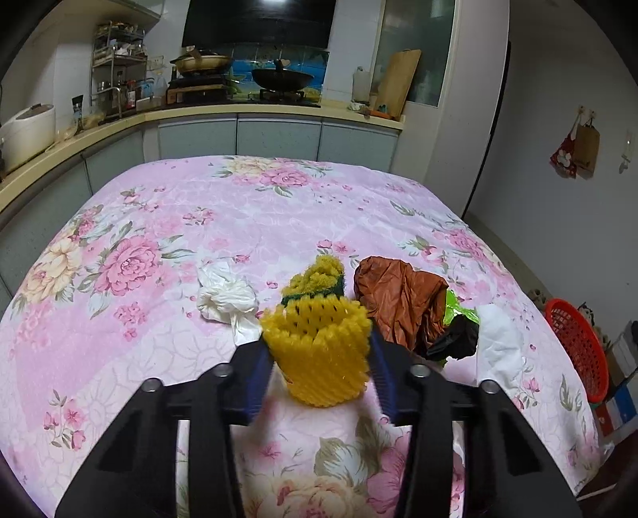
<question>What's the z-distance of the yellow-and-green scrub sponge at (x=319, y=279) from the camera?</question>
<answer>Roughly 0.128 metres</answer>
<question>Depth estimate for the crumpled brown plastic bag at (x=398, y=302), please.</question>
<answer>Roughly 0.149 metres</answer>
<question>Of the surface at (x=172, y=214) and the counter at (x=153, y=115), which has the smaller depth?</question>
<answer>The surface at (x=172, y=214)</answer>
<question>What distance is the white crumpled tissue at (x=225, y=295) from the camera at?</question>
<answer>Roughly 0.160 metres</answer>
<question>Quick one: the surface at (x=266, y=100) nearer the lens than the surface at (x=408, y=207)? True or false?</question>
<answer>False</answer>
<question>Quick one: depth of the surface at (x=366, y=232)?</question>
<answer>Roughly 0.285 metres</answer>
<question>Need the closer of the surface at (x=402, y=273) and the surface at (x=437, y=88) to the camera.</question>
<answer>The surface at (x=402, y=273)</answer>
<question>What's the depth of the surface at (x=142, y=349) in this frame?</question>
<answer>Roughly 0.132 metres</answer>
